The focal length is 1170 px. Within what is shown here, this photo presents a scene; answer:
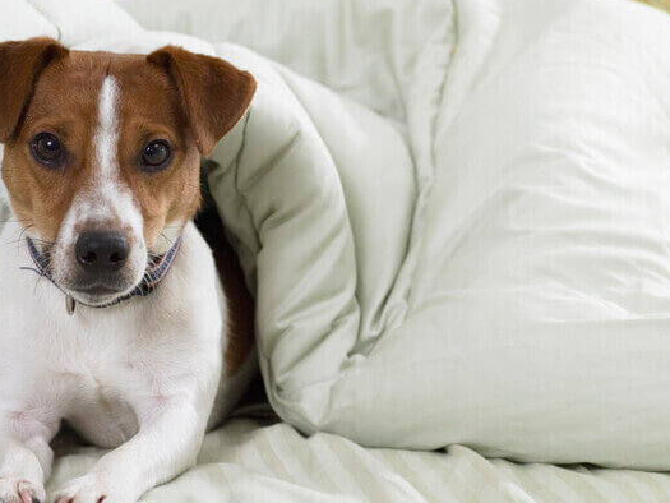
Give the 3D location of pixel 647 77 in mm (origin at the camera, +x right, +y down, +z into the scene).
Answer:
(443, -247, 1629)

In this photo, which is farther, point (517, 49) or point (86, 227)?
point (517, 49)

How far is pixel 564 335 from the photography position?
4.17 ft

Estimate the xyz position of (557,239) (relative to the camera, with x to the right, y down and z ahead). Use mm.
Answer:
(264, -14, 1377)

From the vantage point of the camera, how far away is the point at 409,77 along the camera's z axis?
1.74 meters

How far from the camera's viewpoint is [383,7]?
175 cm

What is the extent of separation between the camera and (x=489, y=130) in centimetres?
153

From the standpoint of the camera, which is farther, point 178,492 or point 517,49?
point 517,49

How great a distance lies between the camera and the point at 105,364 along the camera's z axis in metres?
1.33

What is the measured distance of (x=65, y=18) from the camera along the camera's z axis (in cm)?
156

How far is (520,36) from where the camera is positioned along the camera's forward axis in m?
1.68

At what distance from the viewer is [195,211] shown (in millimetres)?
1390

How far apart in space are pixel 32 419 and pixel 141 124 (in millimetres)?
357

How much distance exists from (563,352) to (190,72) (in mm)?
509

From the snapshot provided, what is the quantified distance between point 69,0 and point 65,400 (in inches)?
22.4

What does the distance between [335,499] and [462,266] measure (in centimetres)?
39

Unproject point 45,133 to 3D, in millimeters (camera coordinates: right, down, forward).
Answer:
(-307, -125, 1254)

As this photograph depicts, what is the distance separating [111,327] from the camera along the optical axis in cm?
134

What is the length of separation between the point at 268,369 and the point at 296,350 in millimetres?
60

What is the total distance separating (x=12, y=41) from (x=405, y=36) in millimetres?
656

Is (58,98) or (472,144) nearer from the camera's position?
(58,98)
